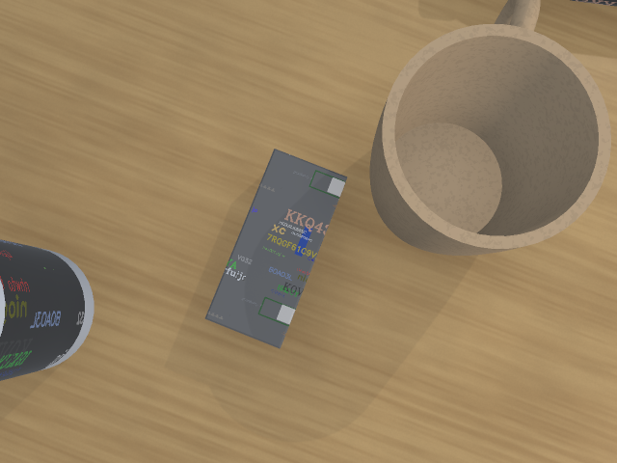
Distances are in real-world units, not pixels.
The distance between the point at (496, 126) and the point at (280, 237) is 12.1 centimeters.
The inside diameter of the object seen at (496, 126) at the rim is 7.6 centimeters.
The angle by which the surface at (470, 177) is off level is 0 deg.
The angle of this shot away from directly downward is 6 deg.
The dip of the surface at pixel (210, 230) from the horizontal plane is 0 deg.
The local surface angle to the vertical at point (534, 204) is 3 deg.
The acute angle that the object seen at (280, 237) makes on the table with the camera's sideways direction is 68 deg.
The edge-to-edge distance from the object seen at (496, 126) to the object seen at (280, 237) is 1.1 centimeters.
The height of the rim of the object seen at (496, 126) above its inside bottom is 10.0 centimeters.
